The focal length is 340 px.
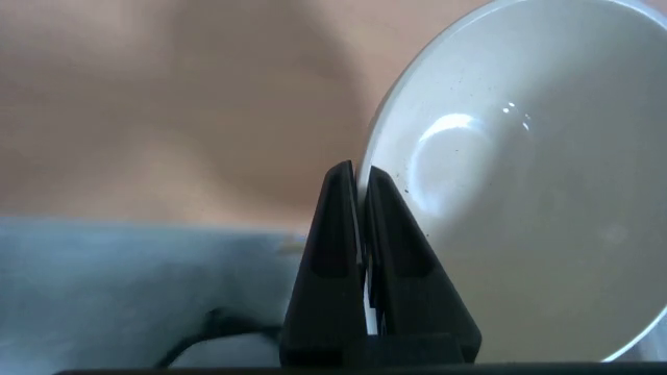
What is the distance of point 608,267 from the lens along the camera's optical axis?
175mm

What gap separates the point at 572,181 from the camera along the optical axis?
0.602ft

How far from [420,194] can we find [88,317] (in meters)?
0.872

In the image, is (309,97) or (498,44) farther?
(309,97)

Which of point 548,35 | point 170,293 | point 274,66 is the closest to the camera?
point 548,35

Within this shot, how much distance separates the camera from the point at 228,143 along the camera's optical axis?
0.664 ft

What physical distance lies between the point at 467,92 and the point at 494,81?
1.4 centimetres

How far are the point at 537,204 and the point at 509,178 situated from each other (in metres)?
0.021

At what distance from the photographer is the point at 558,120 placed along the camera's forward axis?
0.581 feet

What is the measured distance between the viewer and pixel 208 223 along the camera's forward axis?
187mm

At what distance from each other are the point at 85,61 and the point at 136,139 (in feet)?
0.153

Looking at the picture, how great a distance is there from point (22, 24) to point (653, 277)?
1.083 feet

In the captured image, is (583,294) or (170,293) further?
(170,293)

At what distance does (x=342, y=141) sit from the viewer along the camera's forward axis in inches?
9.60

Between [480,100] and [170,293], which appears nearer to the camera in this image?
[480,100]

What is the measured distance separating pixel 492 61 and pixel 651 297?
13.6 centimetres

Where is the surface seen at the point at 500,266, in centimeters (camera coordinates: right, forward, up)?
(9.5, 19.1, -4.1)

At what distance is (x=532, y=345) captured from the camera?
16.8 cm

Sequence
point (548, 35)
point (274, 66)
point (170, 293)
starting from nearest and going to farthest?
1. point (548, 35)
2. point (274, 66)
3. point (170, 293)

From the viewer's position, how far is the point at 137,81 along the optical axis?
0.184 metres

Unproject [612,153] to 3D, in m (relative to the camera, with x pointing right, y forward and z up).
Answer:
(0.143, 0.171, 0.020)

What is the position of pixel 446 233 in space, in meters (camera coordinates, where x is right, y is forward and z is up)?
(0.065, 0.192, -0.023)

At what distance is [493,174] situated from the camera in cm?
19.4
